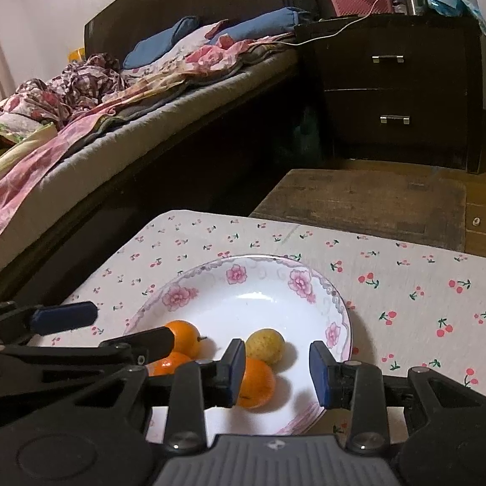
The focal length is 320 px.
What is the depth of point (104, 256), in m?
0.426
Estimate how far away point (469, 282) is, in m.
0.231
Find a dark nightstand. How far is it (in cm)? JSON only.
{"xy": [395, 92], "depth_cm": 76.7}
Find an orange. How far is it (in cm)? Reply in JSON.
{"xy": [257, 383], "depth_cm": 19.1}
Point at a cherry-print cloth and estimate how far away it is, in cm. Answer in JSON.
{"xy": [462, 311], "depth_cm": 21.8}
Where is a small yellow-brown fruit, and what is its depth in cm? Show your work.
Position in the image: (265, 345)
Opposite edges: (247, 337), (284, 352)
Span in pixels = sqrt((284 - 247)^2 + (352 - 337)^2) = 40 px
Physical span: about 2.8 cm
Depth = focal length * physical span / span in pixels = 320 * 2.8 / 40 = 22.4 cm
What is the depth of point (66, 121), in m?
0.544
